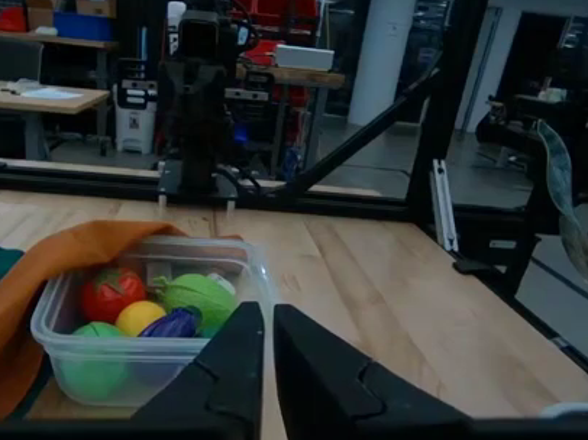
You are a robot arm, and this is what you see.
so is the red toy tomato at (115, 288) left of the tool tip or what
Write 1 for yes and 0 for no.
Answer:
1
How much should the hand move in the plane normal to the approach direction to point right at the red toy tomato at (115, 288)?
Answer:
It's 10.2 cm left and 10.6 cm down.
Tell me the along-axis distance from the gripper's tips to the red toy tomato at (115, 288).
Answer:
That'd be 25.2 cm.
